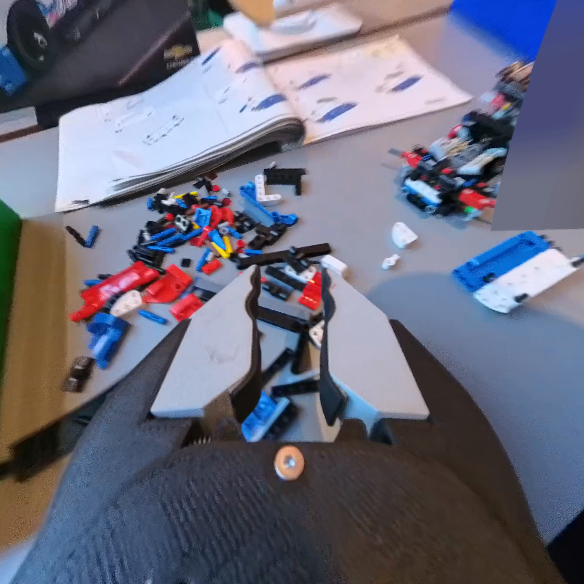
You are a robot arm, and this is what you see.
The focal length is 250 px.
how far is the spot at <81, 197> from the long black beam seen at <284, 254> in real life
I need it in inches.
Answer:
Around 8.9 inches, point to point.
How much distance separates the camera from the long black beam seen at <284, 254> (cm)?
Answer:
The camera is 21.8 centimetres from the long black beam seen at <284, 254>.
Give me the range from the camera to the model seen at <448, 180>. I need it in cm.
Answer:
Approximately 21.8 centimetres.
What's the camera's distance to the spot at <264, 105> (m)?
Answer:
Roughly 0.271 metres.
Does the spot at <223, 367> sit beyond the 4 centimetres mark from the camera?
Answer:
Yes.
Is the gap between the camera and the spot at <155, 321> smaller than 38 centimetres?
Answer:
Yes.
